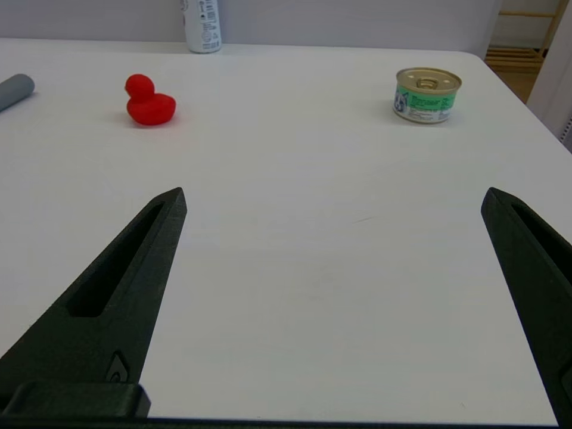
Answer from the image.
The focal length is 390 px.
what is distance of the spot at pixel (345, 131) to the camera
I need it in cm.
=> Maybe 45.2 cm.
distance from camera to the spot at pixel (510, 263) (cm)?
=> Somewhere near 11.3 cm.
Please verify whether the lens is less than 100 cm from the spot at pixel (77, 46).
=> Yep
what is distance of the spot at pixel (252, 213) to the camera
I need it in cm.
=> That's 35.3 cm.
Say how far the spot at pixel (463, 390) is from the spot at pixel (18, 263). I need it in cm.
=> Around 34.4 cm.
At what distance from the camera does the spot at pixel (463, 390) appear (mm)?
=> The camera is 240 mm from the spot at pixel (463, 390).
